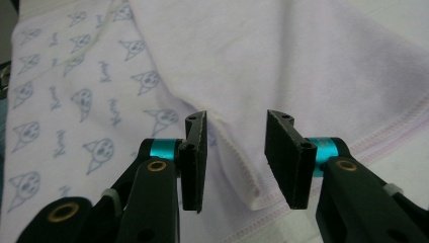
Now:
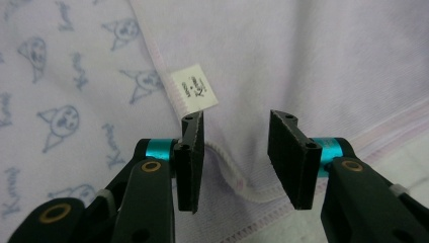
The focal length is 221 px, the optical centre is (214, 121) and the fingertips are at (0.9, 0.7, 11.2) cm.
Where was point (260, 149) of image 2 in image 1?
[258, 160]
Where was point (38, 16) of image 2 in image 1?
[87, 72]
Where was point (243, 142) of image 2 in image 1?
[243, 153]
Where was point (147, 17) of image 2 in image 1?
[165, 69]
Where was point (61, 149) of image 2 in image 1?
[99, 172]
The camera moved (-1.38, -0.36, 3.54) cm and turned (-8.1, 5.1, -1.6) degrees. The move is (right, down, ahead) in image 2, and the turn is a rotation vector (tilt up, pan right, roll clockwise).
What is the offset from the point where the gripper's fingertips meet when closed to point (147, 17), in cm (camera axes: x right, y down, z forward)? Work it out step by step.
Same point in image 1: (165, 69)
Lens distortion: small
With the camera's turn undone = (165, 69) rotated by (8.1, -5.1, 1.6) degrees = (143, 31)
Shift in y = 31 − 17 = 14 px
Pixels from centre = 31 − 121 = -90 px
Depth = (focal length × move down − pixels from centre × move ahead) / shift = (221 × (-0.36) − (-90) × 3.54) / 14 = (-79.56 − (-318.6)) / 14 = 239.04 / 14 = 17.1 cm
Right of the camera = (x − centre x) × depth / focal length = (147 − 214) × 17.1 / 221 = -5.2 cm
Down from the camera = (y − centre y) × depth / focal length = (17 − 121) × 17.1 / 221 = -8.0 cm
Offset = (right, down, depth) − fingertips = (-5.2, -8.0, 17.1) − (0.9, 0.7, 11.2) = (-6.1, -8.7, 5.9) cm
Between the fingers? no
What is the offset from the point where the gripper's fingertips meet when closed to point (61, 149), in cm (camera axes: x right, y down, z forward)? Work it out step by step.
Same point in image 1: (99, 172)
Lens distortion: small
With the camera's turn undone = (99, 172) rotated by (8.1, -5.1, 1.6) degrees = (75, 138)
Shift in x = 75 − 61 = 14 px
Pixels from centre = 75 − 214 = -139 px
Depth = (focal length × move right − pixels from centre × move ahead) / shift = (221 × (-1.38) − (-139) × 3.54) / 14 = (-304.98 − (-492.06)) / 14 = 187.08 / 14 = 13.4 cm
Right of the camera = (x − centre x) × depth / focal length = (61 − 214) × 13.4 / 221 = -9.3 cm
Down from the camera = (y − centre y) × depth / focal length = (149 − 121) × 13.4 / 221 = 1.7 cm
Offset = (right, down, depth) − fingertips = (-9.3, 1.7, 13.4) − (0.9, 0.7, 11.2) = (-10.2, 1.0, 2.2) cm
Between the fingers? no
